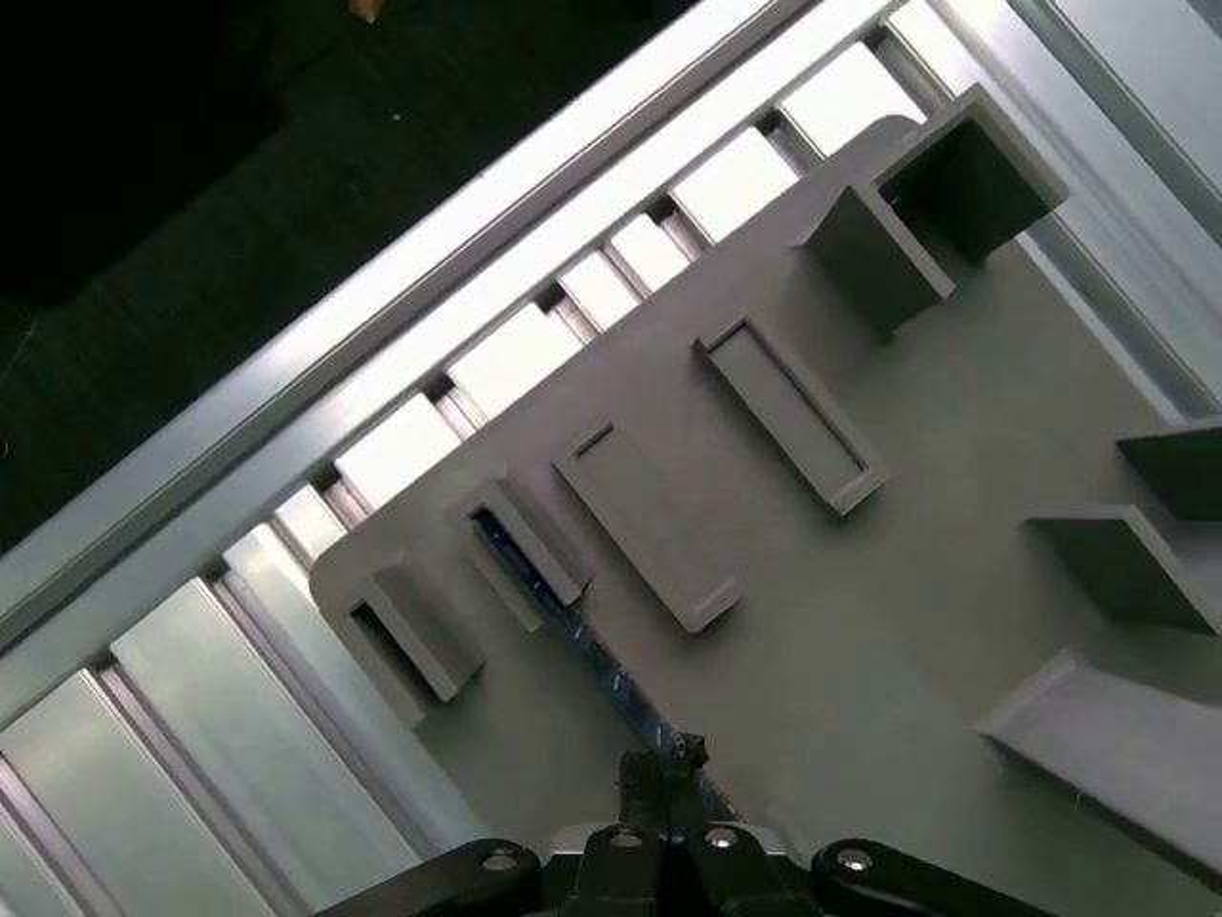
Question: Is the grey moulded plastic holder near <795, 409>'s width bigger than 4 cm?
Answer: Nope

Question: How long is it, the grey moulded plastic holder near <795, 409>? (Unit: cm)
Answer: Around 5.4 cm

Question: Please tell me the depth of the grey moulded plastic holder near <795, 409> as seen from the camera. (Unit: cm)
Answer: Around 19.1 cm

